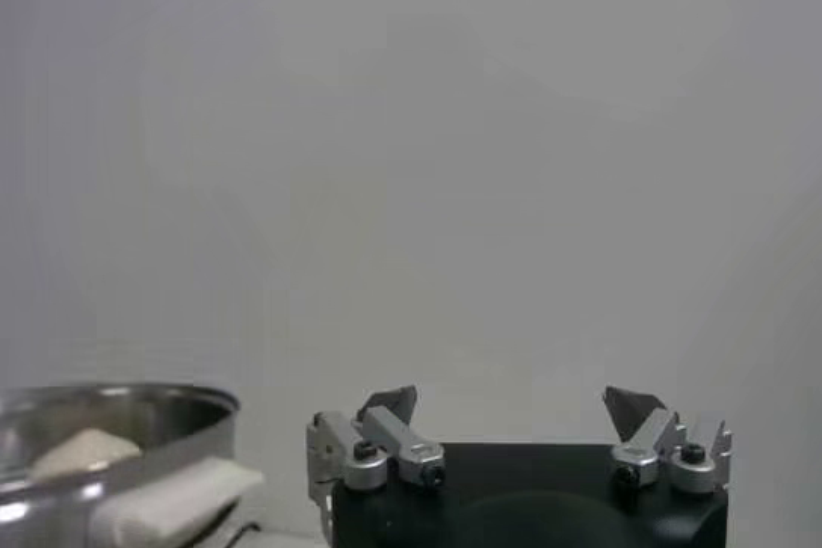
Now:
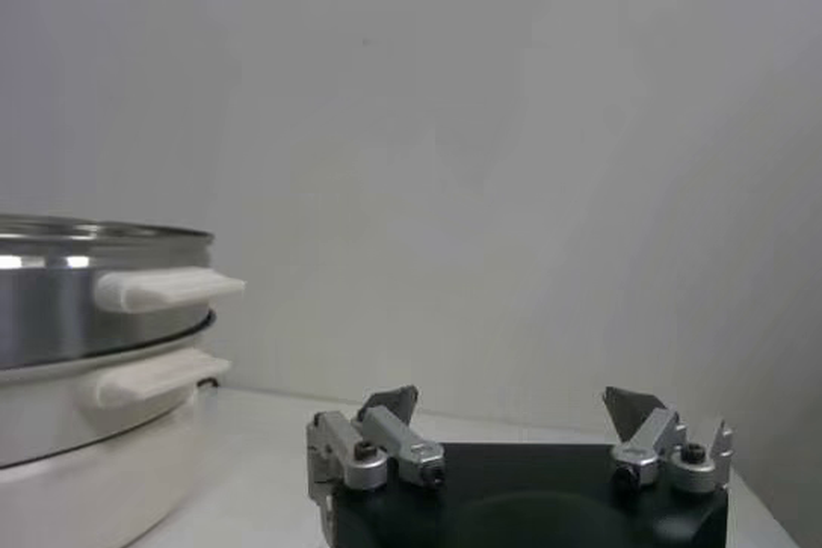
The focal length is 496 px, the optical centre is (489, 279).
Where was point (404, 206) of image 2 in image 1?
[444, 331]
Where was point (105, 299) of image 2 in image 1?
[99, 536]
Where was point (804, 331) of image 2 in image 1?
out of view
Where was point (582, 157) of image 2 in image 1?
[632, 269]
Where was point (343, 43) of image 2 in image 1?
[375, 171]
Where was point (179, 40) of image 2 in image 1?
[222, 182]
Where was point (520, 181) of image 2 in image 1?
[566, 299]
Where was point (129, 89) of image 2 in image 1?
[177, 232]
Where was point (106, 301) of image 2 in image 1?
[101, 537]
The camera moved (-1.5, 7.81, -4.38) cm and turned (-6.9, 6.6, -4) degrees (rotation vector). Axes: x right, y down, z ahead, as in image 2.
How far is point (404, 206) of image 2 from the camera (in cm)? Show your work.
In image 1: (444, 331)
Lens distortion: small
With the camera's turn undone = (444, 331) rotated by (6.9, -6.6, 4) degrees = (384, 266)
Shift in y = 266 - 206 = 60 px
Pixels from centre = 266 - 279 = -13 px
Depth = (focal length * move down - pixels from centre * move ahead) / shift = (496 * 7.81 - (-13) * (-4.38)) / 60 = (3873.76 - 56.94) / 60 = 3816.82 / 60 = 63.6 cm
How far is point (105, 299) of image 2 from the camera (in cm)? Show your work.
In image 1: (99, 536)
Lens distortion: small
With the camera's turn undone = (99, 536) rotated by (6.9, -6.6, 4) degrees = (5, 456)
Shift in y = 456 - 299 = 157 px
Pixels from centre = 456 - 279 = 177 px
Depth = (focal length * move down - pixels from centre * move ahead) / shift = (496 * 7.81 - 177 * (-4.38)) / 157 = (3873.76 - (-775.26)) / 157 = 4649.02 / 157 = 29.6 cm
